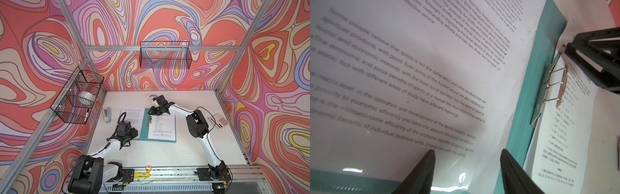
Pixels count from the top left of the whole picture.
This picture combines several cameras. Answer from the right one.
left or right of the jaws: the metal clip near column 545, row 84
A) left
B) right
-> B
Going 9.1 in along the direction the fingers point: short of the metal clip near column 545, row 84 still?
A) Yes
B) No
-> B
